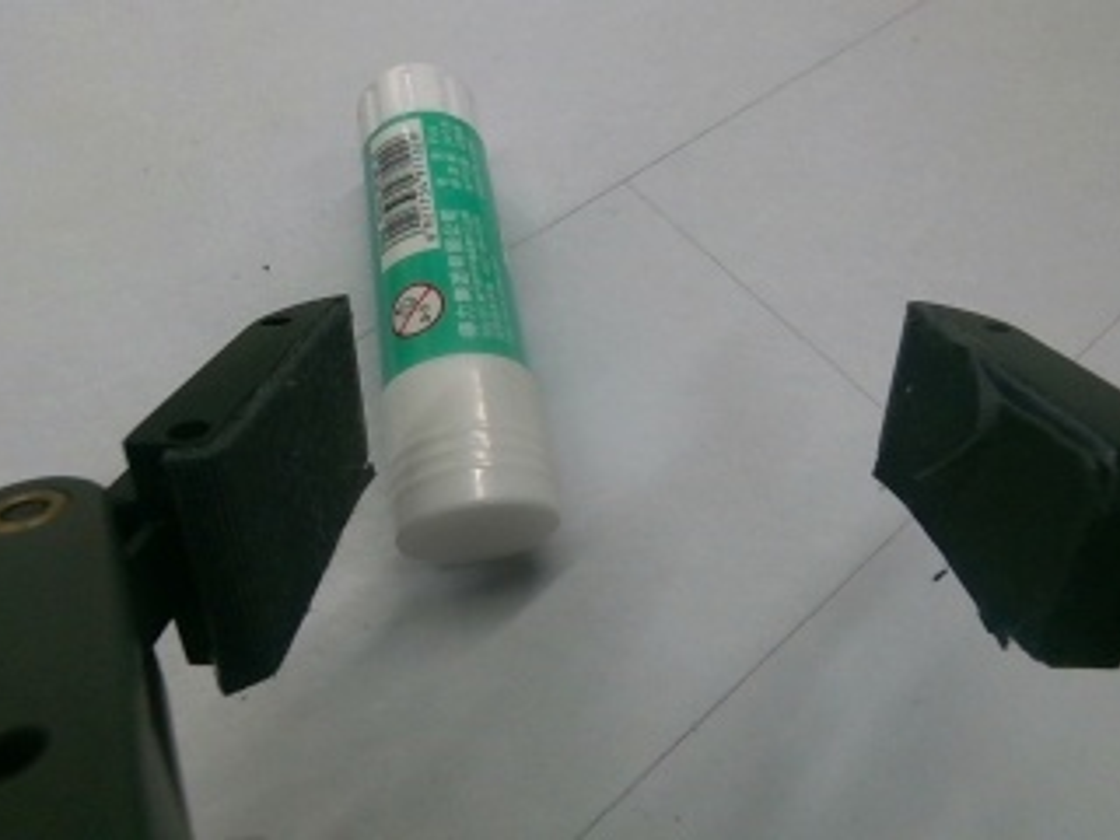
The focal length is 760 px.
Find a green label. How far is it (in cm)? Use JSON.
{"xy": [446, 313], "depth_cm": 12.1}
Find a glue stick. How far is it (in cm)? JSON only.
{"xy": [474, 495], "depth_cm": 10.7}
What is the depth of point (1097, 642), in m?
0.078
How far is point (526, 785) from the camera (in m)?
0.112
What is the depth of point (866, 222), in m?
0.165
